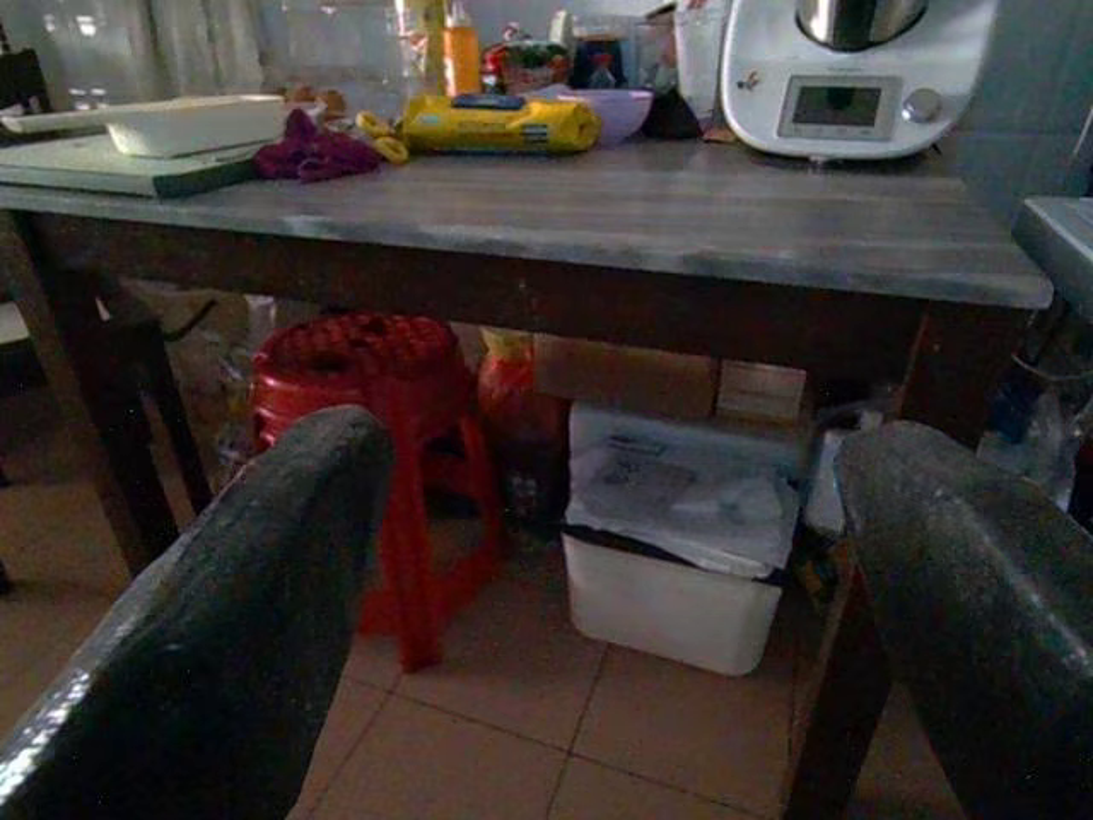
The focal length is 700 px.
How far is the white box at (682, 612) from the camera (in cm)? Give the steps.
True size: about 28.7 cm
Edges: (570, 585), (767, 634)
Size in pixels = sqrt((767 - 570)^2 + (634 - 585)^2) = 203 px
Depth = focal length * true size / size in pixels = 700 * 28.7 / 203 = 99.0 cm
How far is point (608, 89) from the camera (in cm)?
104.8
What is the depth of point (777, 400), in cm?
108.4
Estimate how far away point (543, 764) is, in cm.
92.0
